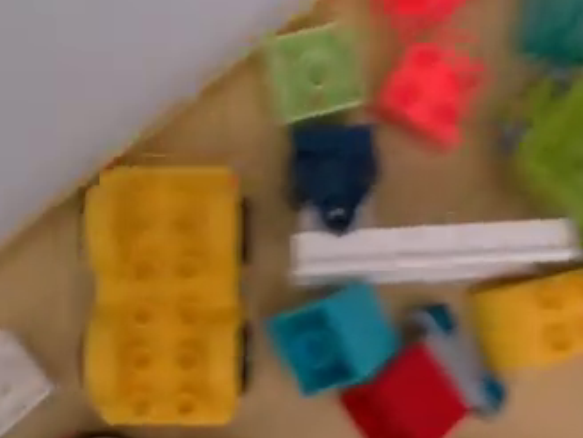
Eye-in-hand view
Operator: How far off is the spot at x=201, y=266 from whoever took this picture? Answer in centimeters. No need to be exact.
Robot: ~26 centimeters
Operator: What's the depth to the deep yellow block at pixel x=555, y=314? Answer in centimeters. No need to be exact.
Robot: ~27 centimeters
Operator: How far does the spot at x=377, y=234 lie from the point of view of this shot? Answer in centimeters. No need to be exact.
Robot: ~25 centimeters
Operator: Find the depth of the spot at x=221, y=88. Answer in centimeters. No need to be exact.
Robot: ~29 centimeters
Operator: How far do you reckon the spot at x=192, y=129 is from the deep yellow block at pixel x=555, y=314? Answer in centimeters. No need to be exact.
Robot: ~16 centimeters
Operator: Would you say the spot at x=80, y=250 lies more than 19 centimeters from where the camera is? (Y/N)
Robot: Y
